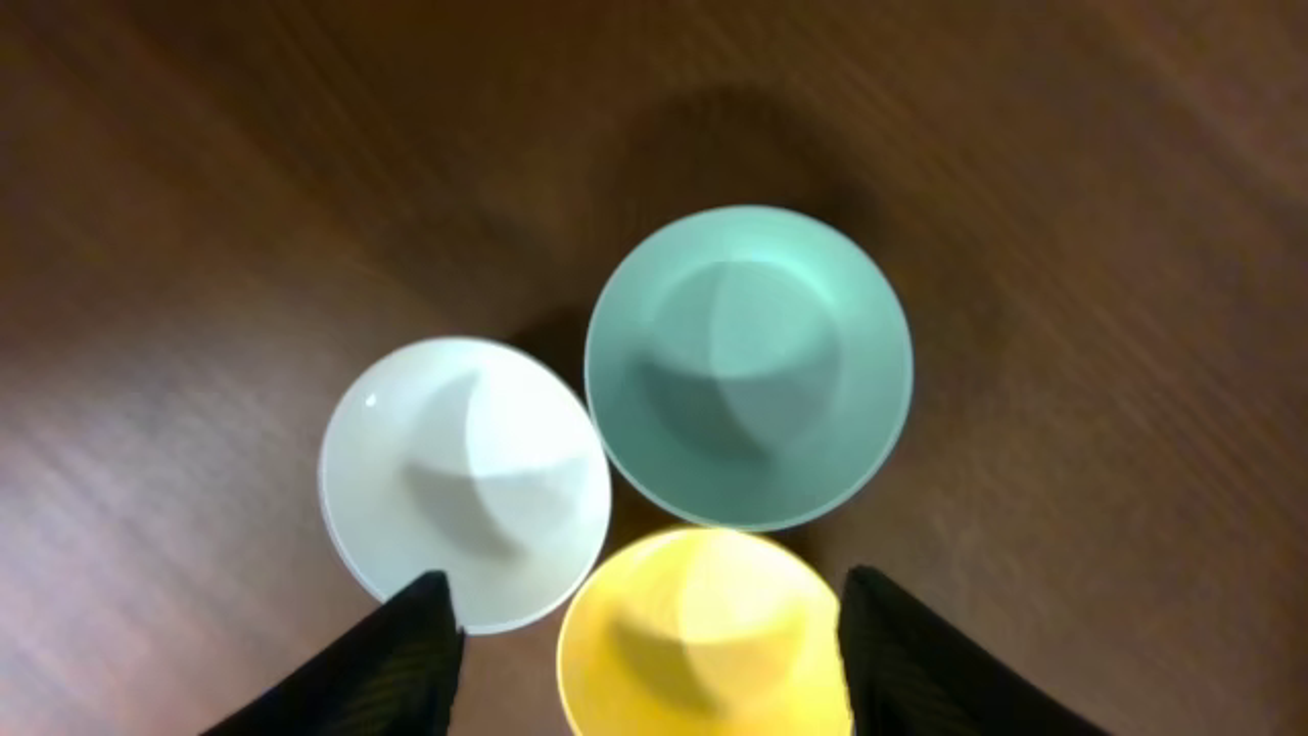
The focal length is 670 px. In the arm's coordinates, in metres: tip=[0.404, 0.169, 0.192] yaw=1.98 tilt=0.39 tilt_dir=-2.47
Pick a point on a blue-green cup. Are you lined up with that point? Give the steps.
Blue-green cup: pixel (751, 348)
Going straight down, the gripper lands at: (702, 408)
Error right in the image ≈ 0.020 m
Error up in the image ≈ 0.026 m
Image right, in the arm's axes = (cos(yaw), sin(yaw)) = (cos(1.98), sin(1.98)) = (-0.398, 0.917)
Image up, in the arm's axes = (-sin(yaw), cos(yaw)) = (-0.917, -0.398)
Move = error right × image right + error up × image up = 0.020 × (-0.398, 0.917) + 0.026 × (-0.917, -0.398) = (-0.032, 0.008) m
New position = tip + move = (0.404, 0.169) + (-0.032, 0.008) = (0.372, 0.177) m
Length of the move = √((-0.032)² + 0.008²) = 0.033 m
Lined up (within 0.02 m)? 0.033 ≥ 0.02, so no
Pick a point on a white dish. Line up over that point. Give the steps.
White dish: pixel (464, 491)
Going straight down, the gripper lands at: (702, 408)
Error right in the image ≈ -0.111 m
Error up in the image ≈ -0.042 m
Image right, in the arm's axes = (cos(yaw), sin(yaw)) = (cos(1.98), sin(1.98)) = (-0.398, 0.917)
Image up, in the arm's axes = (-sin(yaw), cos(yaw)) = (-0.917, -0.398)
Move = error right × image right + error up × image up = -0.111 × (-0.398, 0.917) + (-0.042) × (-0.917, -0.398) = (0.083, -0.085) m
New position = tip + move = (0.404, 0.169) + (0.083, -0.085) = (0.487, 0.084) m
Length of the move = √(0.083² + (-0.085)²) = 0.119 m
Lined up before moving (within 0.02 m)? 0.119 ≥ 0.02, so no
